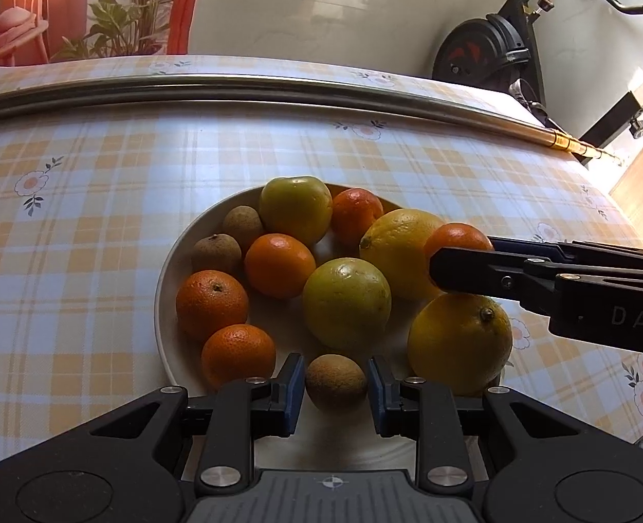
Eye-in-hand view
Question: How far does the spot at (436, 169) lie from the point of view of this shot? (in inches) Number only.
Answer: 14.7

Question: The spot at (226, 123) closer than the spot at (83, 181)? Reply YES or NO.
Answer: NO

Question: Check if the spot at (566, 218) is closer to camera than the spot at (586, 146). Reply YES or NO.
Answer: YES

